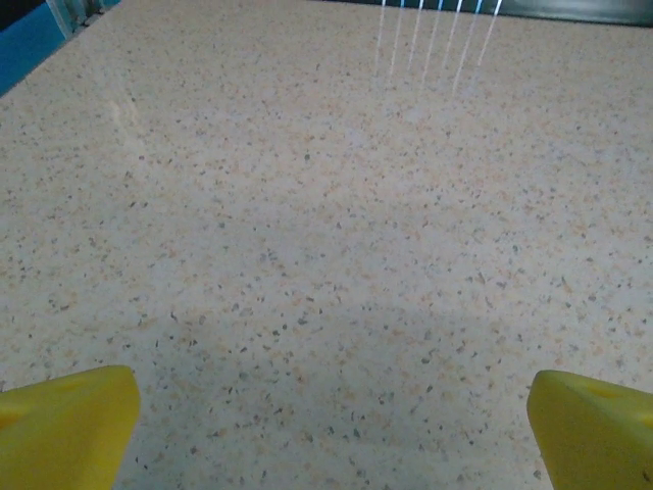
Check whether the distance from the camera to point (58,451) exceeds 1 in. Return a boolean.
true
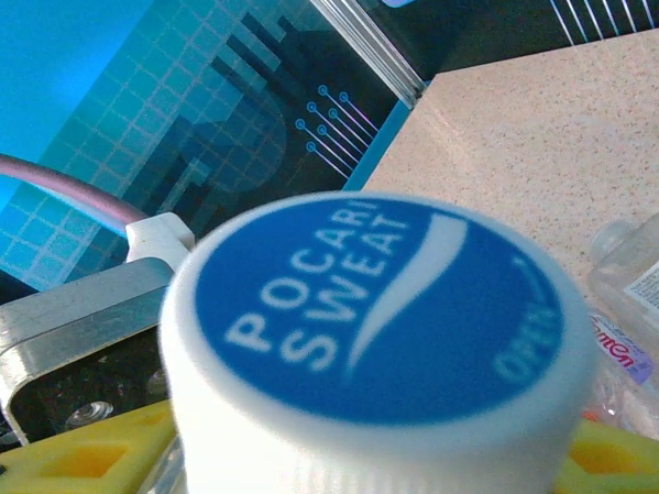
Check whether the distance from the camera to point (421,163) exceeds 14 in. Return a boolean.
true
